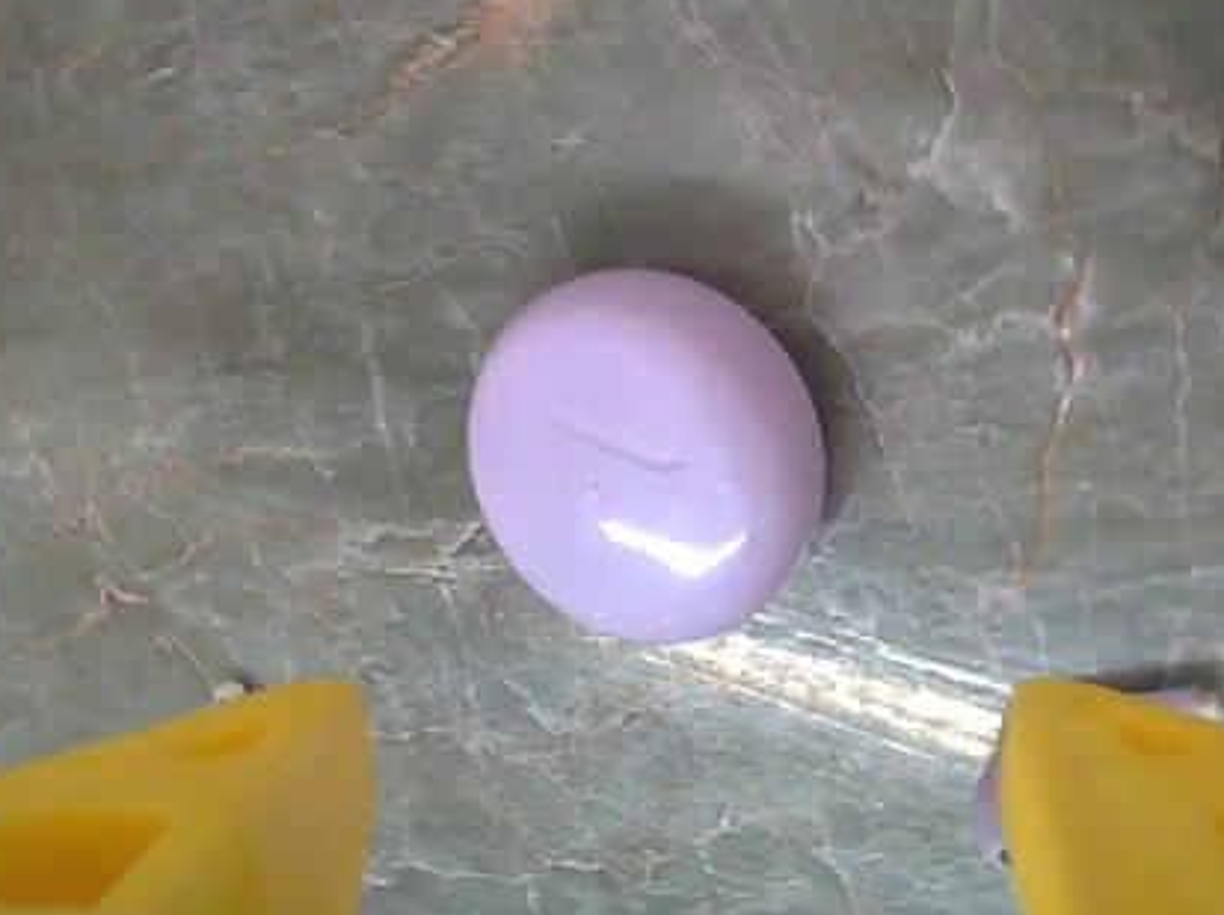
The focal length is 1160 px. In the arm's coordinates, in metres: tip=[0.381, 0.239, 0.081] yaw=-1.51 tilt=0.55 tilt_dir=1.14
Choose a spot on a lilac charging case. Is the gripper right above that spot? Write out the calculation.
Lilac charging case: at (647, 454)
Going straight down, the gripper lands at: (923, 482)
Offset right in the image ~ -0.028 m
Offset up in the image ~ 0.006 m
Image right, in the arm's axes = (cos(yaw), sin(yaw)) = (cos(-1.51), sin(-1.51)) = (0.061, -0.998)
Image up, in the arm's axes = (-sin(yaw), cos(yaw)) = (0.998, 0.061)
Move = offset right * image right + offset up * image up = -0.028 * (0.061, -0.998) + 0.006 * (0.998, 0.061) = (0.004, 0.028) m
Goal = tip + move = (0.381, 0.239) + (0.004, 0.028) = (0.385, 0.267) m
Distance to move = sqrt(0.004**2 + 0.028**2) = 0.028 m
Lined up (within 0.02 m)? 0.028 >= 0.02, so no
